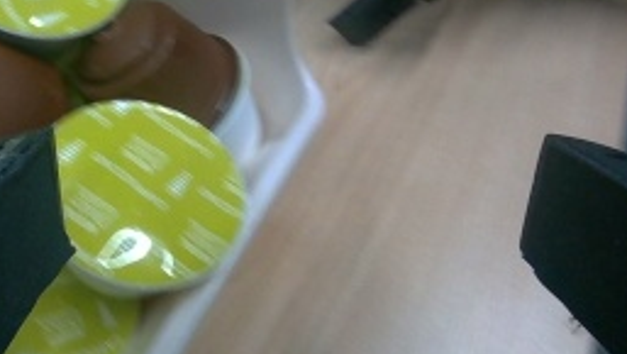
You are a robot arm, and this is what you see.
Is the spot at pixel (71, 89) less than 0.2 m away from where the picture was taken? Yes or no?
Yes.
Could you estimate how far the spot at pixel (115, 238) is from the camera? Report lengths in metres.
Relative to the camera, the spot at pixel (115, 238) sits at a depth of 0.122 m.
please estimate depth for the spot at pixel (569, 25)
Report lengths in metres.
From where the picture was taken, the spot at pixel (569, 25) is about 0.311 m away.
